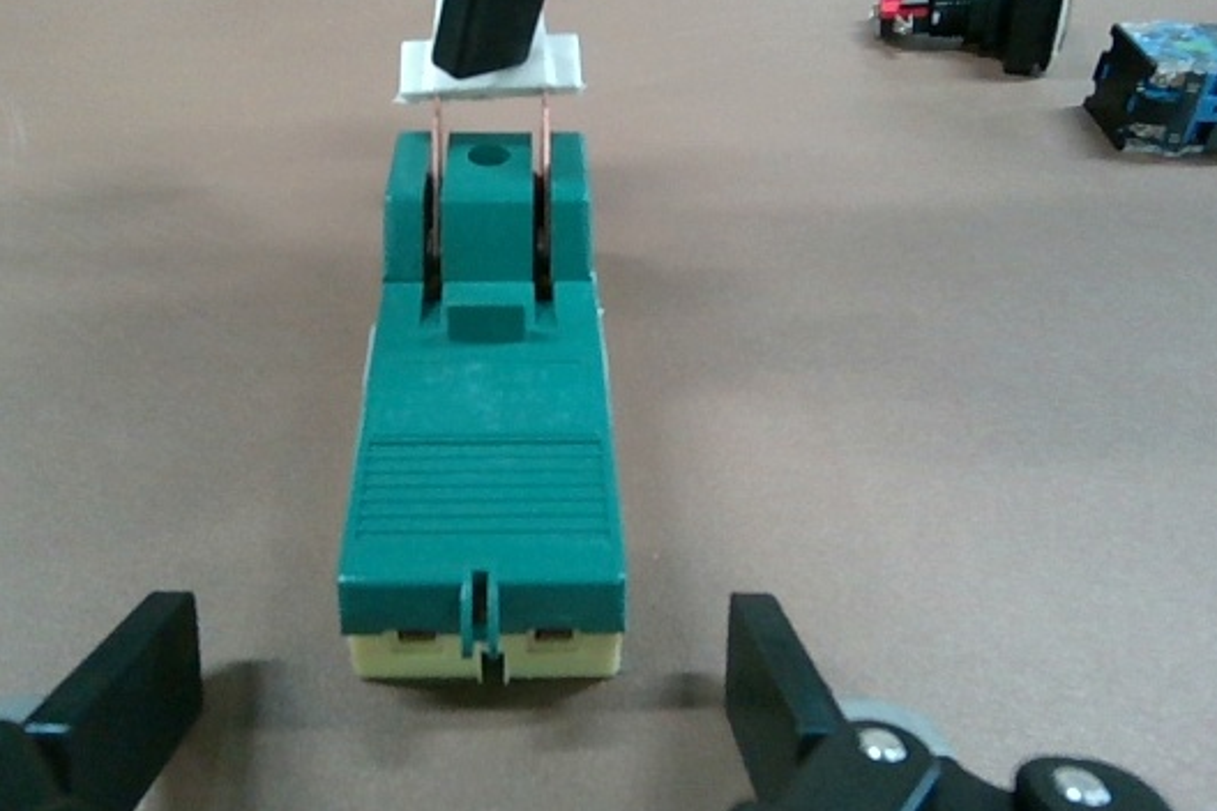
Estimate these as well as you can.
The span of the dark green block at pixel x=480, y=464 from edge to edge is 4.3 centimetres.
